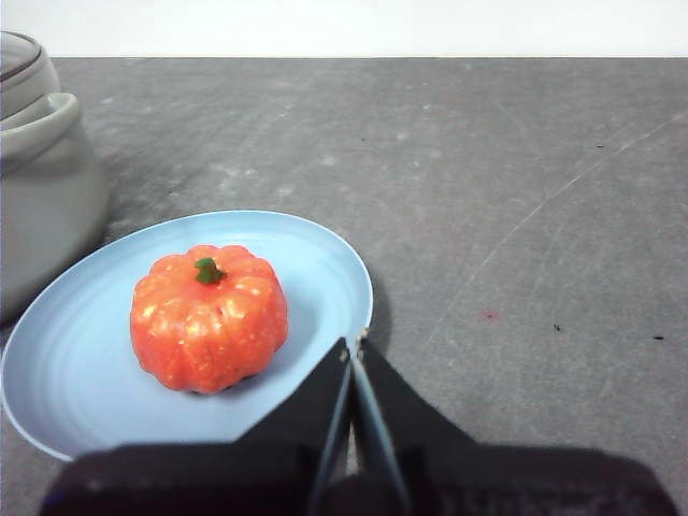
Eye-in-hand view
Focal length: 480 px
What is the distance between the camera and the pumpkin at (209, 317)? 22.6 cm
Estimate the camera's range to the spot at pixel (419, 300). 30.5 cm
Is the spot at pixel (149, 132) further back in the scene than the plate at (65, 364)? yes
which is deeper the spot at pixel (662, 445) or the spot at pixel (535, 272) the spot at pixel (535, 272)
The spot at pixel (389, 20) — depth? 69.5 cm
please estimate depth for the spot at pixel (423, 285) 31.6 cm
How far away does the spot at pixel (627, 60) sit from the point where this was shot? 63.4 cm
how far is the spot at pixel (419, 300) from the plate at (65, 364) in real life 20.8 cm
